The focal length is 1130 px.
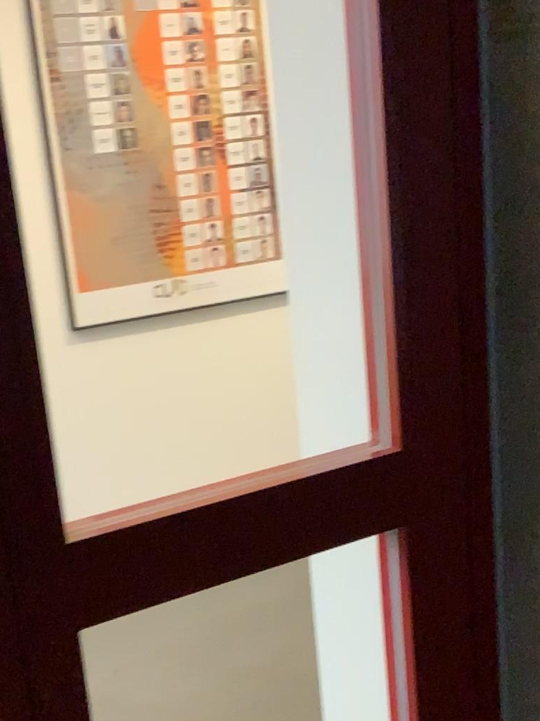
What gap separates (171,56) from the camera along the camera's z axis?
4.01 m

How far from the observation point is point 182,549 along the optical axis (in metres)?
1.13

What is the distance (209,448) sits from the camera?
435 centimetres

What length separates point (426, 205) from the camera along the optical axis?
1.24 meters

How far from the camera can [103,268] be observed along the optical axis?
12.9ft

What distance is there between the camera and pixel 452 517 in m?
1.33

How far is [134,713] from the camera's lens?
2927 mm

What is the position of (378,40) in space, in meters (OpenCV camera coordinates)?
(0.11, -0.33, 1.19)

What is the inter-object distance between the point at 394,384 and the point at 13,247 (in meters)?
0.46

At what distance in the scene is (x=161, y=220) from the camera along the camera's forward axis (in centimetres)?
407

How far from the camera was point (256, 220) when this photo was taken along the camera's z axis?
4352 millimetres

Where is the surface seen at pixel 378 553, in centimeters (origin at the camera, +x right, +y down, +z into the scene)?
(13, 23, 131)

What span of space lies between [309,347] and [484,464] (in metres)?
0.56

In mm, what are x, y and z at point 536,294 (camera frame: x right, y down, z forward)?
(296, -72, 1269)
